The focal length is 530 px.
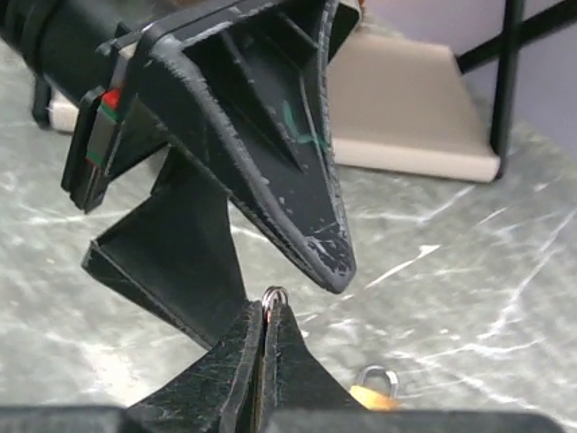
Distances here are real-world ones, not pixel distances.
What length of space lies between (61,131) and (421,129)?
37.7 centimetres

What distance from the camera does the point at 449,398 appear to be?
0.396 m

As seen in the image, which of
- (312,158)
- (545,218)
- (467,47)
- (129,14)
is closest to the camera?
(312,158)

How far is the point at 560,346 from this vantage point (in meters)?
0.449

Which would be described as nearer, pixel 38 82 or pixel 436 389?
pixel 436 389

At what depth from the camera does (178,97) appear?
14.1 cm

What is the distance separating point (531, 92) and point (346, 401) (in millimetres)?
690

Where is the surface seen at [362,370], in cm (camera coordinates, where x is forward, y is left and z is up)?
(39.8, -5.7, -11.8)

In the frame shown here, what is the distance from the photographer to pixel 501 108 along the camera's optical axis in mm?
583

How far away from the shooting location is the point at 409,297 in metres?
0.457

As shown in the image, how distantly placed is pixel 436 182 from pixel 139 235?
428 millimetres

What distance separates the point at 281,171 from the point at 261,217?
0.017 m

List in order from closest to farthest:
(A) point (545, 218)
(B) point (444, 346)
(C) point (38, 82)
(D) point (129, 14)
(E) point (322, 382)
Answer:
(E) point (322, 382), (D) point (129, 14), (B) point (444, 346), (C) point (38, 82), (A) point (545, 218)

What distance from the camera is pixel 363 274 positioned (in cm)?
46.7

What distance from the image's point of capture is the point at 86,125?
166mm

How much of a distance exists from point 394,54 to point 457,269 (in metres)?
0.331

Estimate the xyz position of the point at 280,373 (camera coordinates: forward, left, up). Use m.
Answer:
(0.092, 0.001, -0.028)

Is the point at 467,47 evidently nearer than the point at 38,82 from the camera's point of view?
No

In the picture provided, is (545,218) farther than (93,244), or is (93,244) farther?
(545,218)

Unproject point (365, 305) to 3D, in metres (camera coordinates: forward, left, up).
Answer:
(0.443, -0.064, -0.076)

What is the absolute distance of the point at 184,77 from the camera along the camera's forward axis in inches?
5.41

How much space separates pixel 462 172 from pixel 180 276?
1.430 ft

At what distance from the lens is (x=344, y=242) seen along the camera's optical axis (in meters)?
0.160
